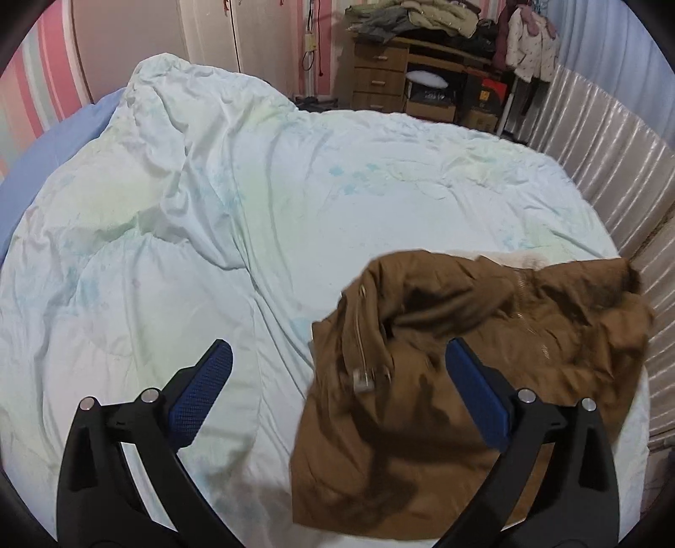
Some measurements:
**depth of point (184, 186)
Roughly is fine.**
38 cm.

**Depth reading at point (184, 248)? Roughly is fine.**
35 cm.

**the camera and point (271, 247) less than 60 cm apart?**
Yes.

**Would point (419, 77) be more than 310 cm from the camera in this shot?**
No.

**What's the z-distance of point (236, 89) from the camera? Roughly is fine.**
55 cm.

**Camera-to-point (238, 302) range? Roughly is fine.**
35 cm.

**Depth to point (235, 240), please. Roughly is fine.**
39 cm.

**how far between point (236, 89) and point (419, 77)
Roughly is fine.**
154 cm.

